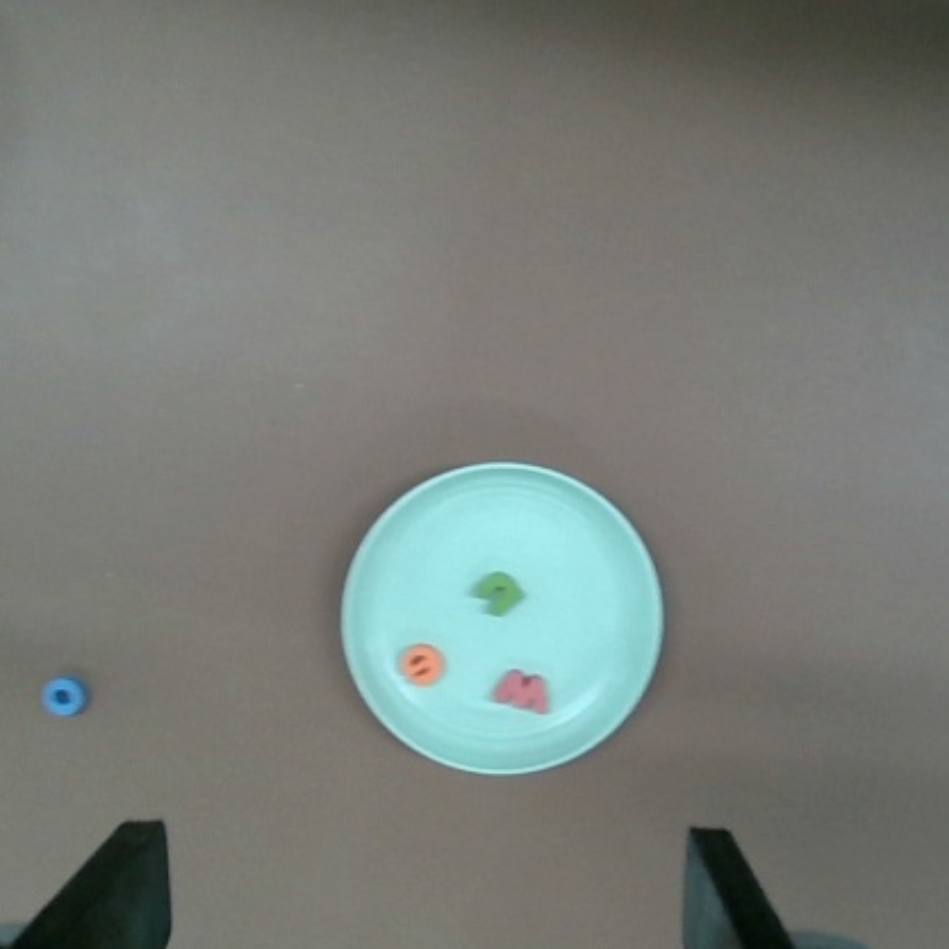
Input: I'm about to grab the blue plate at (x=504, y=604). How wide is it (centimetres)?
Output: Around 19.9 centimetres
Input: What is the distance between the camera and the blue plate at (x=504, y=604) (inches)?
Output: Around 22.3 inches
